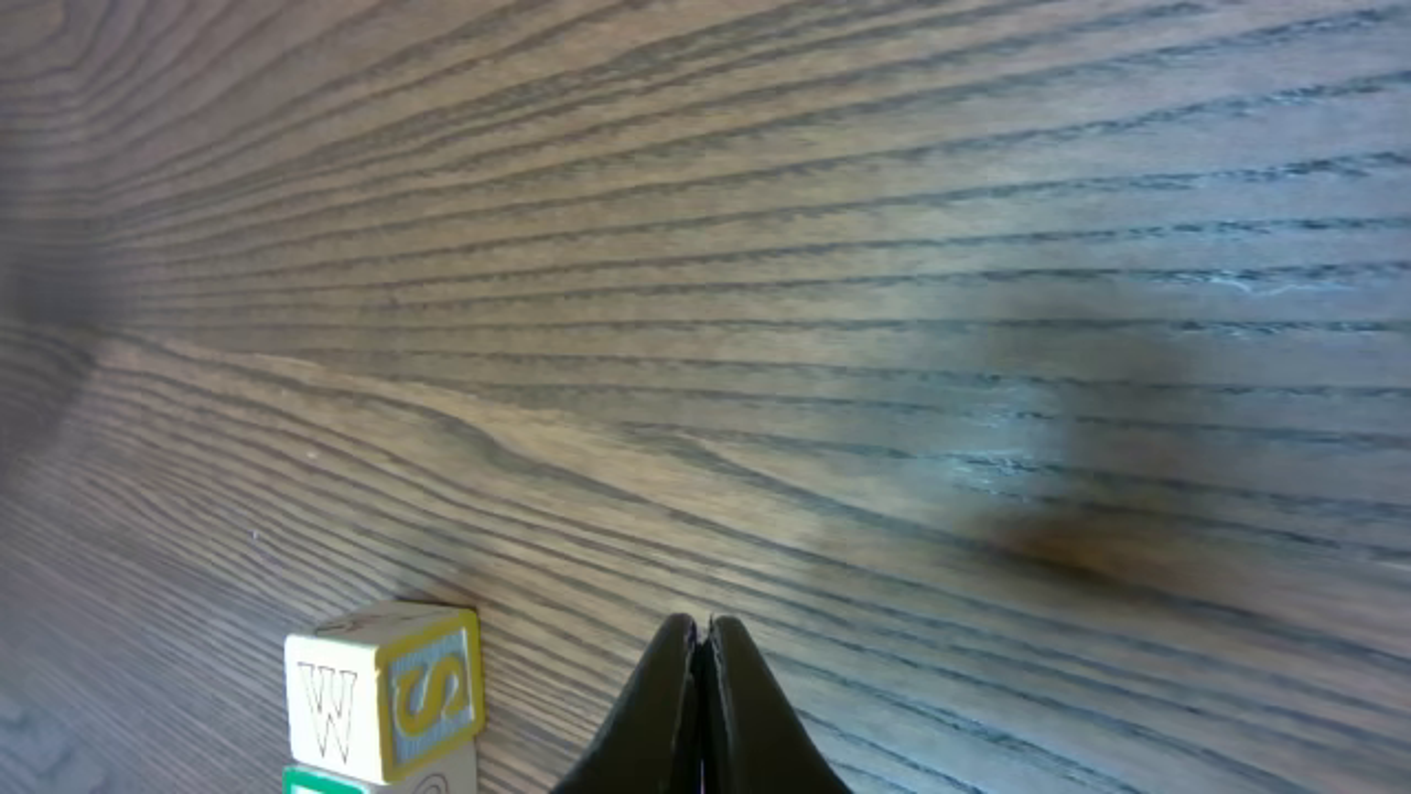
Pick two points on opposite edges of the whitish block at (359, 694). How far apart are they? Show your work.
Real size ≈ 4.2 cm
Endpoints: (287, 699), (481, 687)
Size in pixels = √((481 - 287)² + (699 - 687)²) = 194 px
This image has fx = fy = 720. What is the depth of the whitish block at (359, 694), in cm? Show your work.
Distance from the camera = focal length × real size / size in pixels = 720 × 4.2 / 194 = 15.6 cm
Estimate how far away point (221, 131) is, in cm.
22.0
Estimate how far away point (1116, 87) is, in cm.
10.8
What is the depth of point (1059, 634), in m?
0.113
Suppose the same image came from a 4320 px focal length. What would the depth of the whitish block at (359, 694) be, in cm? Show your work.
Distance from the camera = focal length × real size / size in pixels = 4320 × 4.2 / 194 = 93.5 cm
